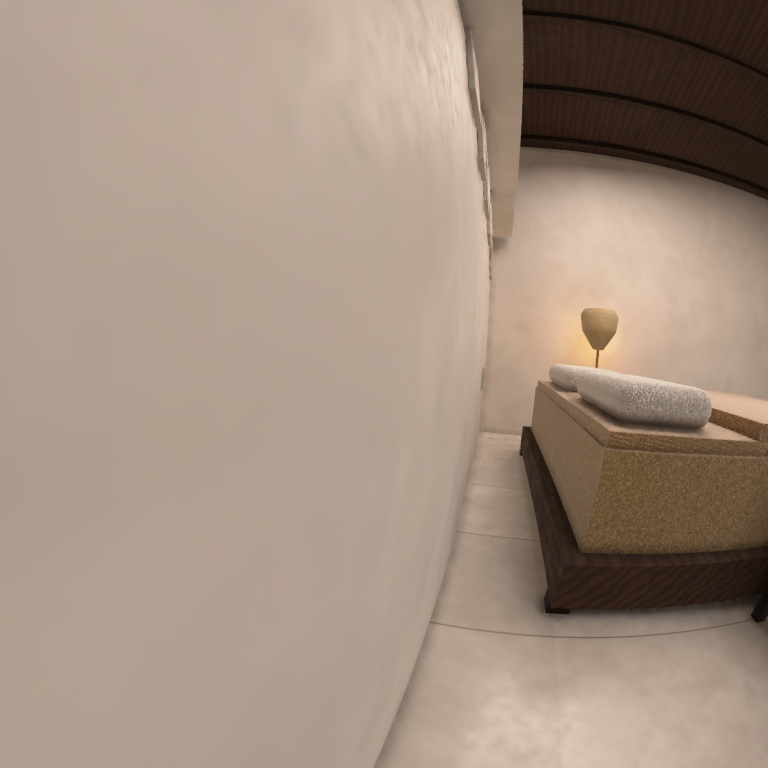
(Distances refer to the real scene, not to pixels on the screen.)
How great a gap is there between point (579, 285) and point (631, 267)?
0.618m

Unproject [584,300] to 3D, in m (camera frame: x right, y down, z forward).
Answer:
(1.907, -0.794, 2.922)

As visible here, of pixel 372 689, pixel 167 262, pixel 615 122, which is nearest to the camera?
pixel 167 262

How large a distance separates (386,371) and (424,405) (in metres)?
0.155

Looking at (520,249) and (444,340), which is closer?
(444,340)

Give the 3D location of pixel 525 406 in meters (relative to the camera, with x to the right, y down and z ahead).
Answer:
(1.357, 0.216, 3.196)

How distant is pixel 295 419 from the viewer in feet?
0.433

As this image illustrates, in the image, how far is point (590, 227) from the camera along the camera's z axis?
2814mm

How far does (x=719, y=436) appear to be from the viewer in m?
0.749

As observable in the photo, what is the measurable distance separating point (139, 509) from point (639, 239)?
3.949 m

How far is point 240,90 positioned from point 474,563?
1406mm

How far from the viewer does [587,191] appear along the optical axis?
2.769 metres

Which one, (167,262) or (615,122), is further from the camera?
(615,122)

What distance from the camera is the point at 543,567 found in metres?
1.129

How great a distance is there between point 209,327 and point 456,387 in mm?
652

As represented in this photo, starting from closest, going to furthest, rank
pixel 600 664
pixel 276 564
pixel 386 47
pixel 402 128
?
pixel 276 564 → pixel 386 47 → pixel 402 128 → pixel 600 664

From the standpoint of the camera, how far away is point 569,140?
2.537 metres

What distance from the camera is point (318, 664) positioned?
0.162 metres

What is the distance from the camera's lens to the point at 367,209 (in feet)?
0.584

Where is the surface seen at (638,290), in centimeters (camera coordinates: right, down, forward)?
(247.4, -90.9, 272.8)

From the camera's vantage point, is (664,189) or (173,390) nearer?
(173,390)

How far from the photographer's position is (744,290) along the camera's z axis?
2.267 meters

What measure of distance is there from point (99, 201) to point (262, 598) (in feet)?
0.444
